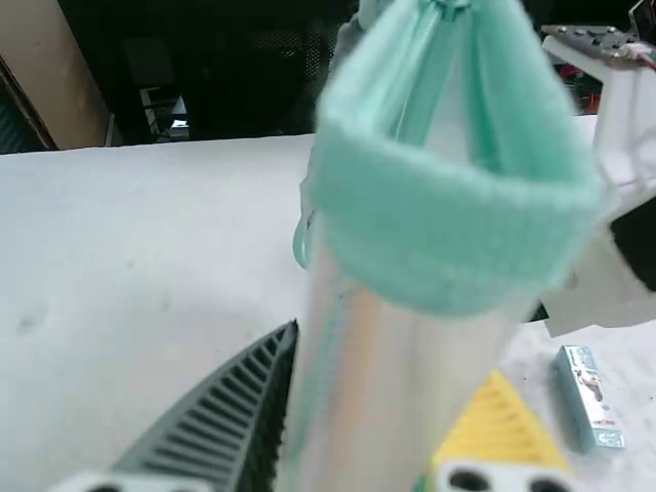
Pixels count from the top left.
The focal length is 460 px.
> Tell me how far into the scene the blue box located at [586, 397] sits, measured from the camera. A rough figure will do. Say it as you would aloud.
two hundred forty-two millimetres
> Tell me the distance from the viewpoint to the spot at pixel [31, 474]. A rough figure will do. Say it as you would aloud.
two hundred twenty-three millimetres
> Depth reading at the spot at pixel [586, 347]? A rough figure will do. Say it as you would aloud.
two hundred sixty-four millimetres
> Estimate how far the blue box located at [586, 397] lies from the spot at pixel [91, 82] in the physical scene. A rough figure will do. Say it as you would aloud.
one thousand three hundred fifty-eight millimetres
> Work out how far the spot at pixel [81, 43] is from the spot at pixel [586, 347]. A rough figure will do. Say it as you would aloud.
one thousand three hundred ninety-three millimetres
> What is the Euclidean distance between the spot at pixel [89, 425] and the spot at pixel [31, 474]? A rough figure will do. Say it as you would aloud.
thirty-two millimetres
